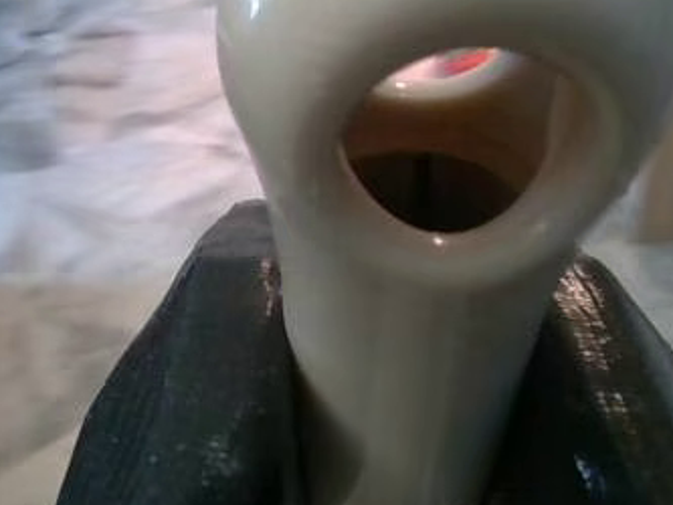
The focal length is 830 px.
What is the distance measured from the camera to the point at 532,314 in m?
0.06

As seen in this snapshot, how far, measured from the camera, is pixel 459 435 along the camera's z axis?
0.07m

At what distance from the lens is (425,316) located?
0.196 feet

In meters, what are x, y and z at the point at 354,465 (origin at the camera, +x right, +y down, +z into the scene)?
(0.002, 0.018, 0.074)

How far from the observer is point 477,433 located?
0.07 metres

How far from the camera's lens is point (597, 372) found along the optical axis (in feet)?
0.23

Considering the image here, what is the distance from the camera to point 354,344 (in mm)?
62

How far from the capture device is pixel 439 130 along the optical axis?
6.2cm

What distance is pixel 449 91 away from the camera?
62 mm

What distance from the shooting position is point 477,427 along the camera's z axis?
0.07 m
